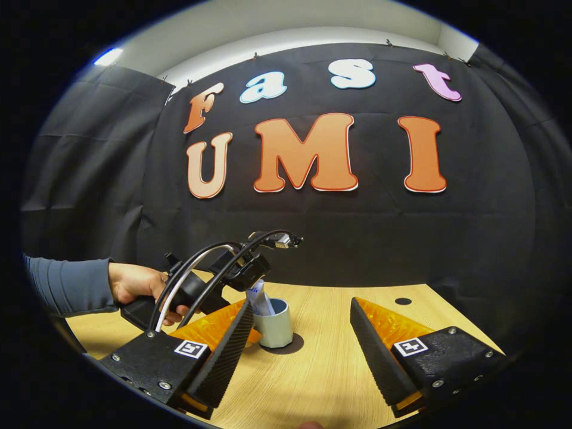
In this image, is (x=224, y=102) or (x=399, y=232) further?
(x=224, y=102)

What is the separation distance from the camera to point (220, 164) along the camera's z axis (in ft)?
2.319

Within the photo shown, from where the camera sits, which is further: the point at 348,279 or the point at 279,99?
the point at 279,99

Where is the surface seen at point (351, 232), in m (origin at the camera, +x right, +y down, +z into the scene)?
(0.197, 0.061, 0.547)

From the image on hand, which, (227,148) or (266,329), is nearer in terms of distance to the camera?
(266,329)

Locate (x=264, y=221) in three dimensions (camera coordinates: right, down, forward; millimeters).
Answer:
(-74, 26, 644)

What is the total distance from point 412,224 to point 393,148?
10.78 inches

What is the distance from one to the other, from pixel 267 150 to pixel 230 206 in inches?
10.49

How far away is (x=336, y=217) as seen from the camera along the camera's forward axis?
561 mm

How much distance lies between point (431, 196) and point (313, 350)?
21.78 inches

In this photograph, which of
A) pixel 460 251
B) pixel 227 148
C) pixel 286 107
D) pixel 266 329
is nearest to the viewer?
pixel 266 329

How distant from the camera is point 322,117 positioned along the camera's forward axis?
1.849 ft

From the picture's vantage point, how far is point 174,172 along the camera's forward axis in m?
0.803

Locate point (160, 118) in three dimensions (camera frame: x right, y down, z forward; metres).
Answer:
(-0.764, -0.652, 0.819)

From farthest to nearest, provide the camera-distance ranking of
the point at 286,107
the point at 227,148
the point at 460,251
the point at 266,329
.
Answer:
the point at 227,148
the point at 286,107
the point at 460,251
the point at 266,329

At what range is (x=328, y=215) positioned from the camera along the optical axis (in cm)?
57.0

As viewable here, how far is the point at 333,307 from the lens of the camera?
1.385 feet

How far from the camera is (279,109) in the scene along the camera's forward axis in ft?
2.030

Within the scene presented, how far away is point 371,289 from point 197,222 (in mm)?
720

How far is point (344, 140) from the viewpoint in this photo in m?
0.542

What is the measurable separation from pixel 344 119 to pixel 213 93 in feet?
2.306

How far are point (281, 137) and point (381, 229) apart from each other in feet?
1.553

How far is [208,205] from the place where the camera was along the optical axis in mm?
729
